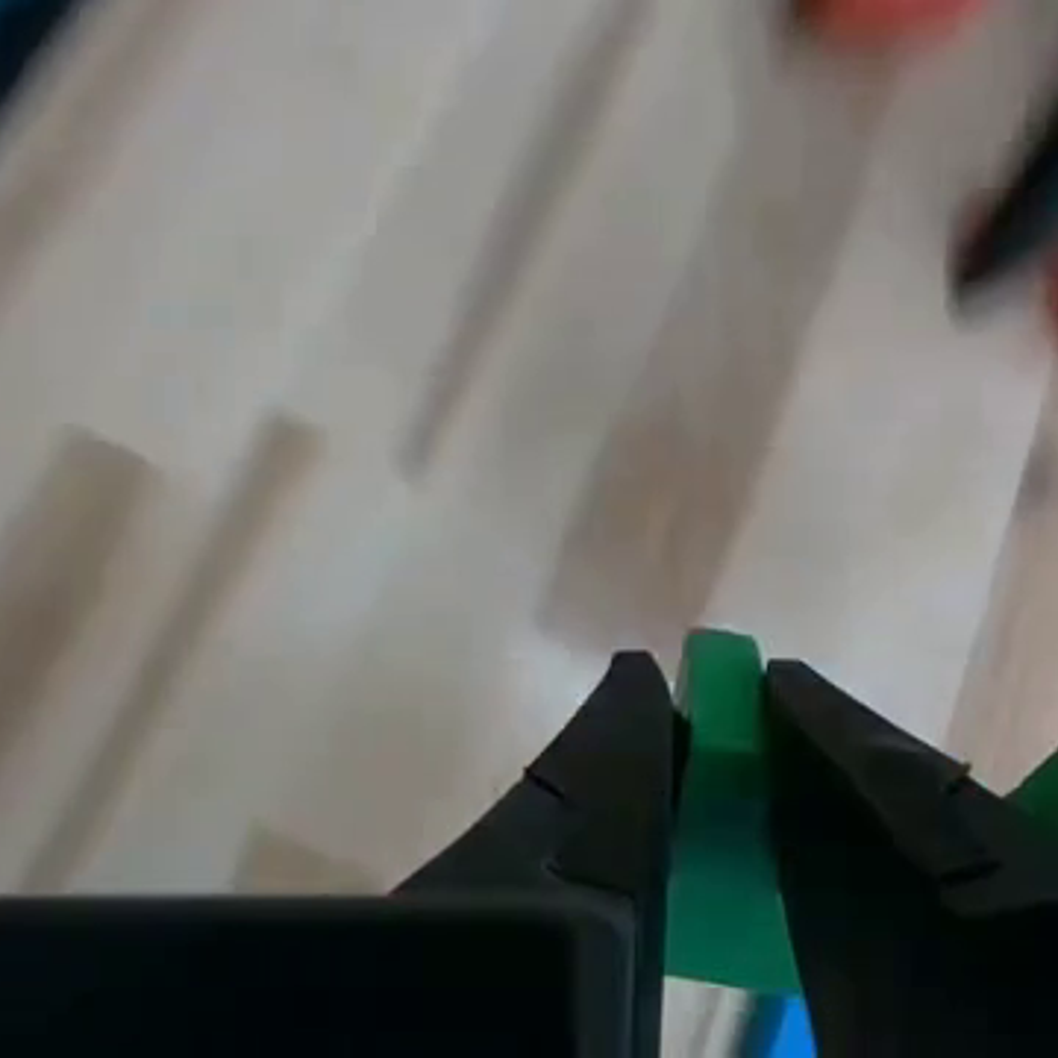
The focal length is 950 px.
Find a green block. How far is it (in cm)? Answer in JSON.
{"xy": [724, 941], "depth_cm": 10.1}
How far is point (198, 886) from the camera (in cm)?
23.1
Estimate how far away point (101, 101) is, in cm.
26.1
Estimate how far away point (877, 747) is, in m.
0.080
